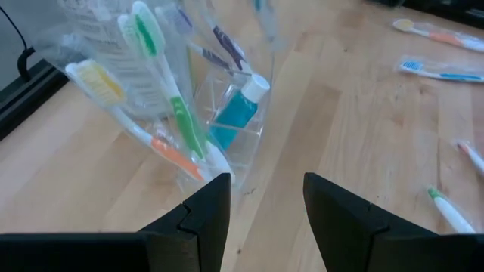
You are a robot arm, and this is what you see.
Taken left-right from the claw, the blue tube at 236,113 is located 2 cm to the left.
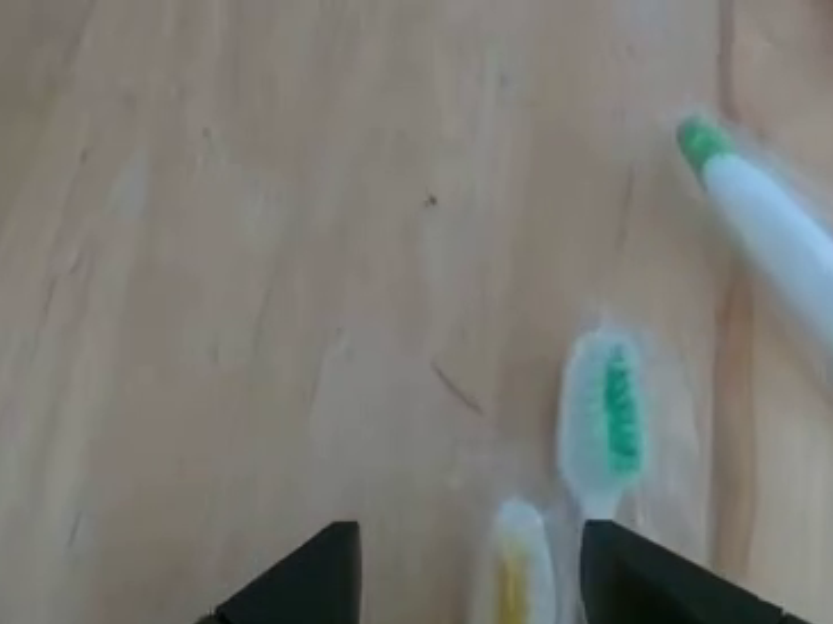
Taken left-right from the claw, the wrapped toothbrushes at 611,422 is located 3 cm to the right.
